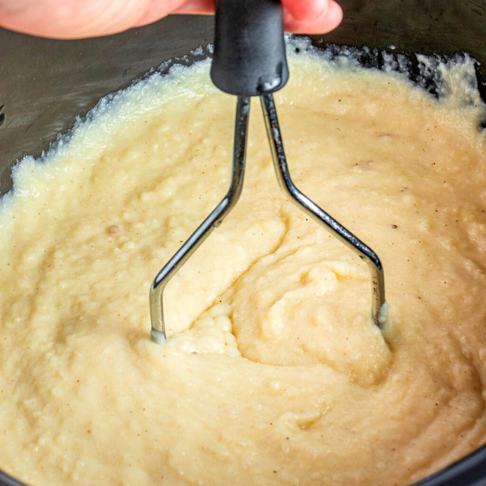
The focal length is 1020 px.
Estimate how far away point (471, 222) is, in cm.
48.3
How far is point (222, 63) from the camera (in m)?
0.348
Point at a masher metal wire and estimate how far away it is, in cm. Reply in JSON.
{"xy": [206, 224], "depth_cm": 39.3}
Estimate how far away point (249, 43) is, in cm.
34.3
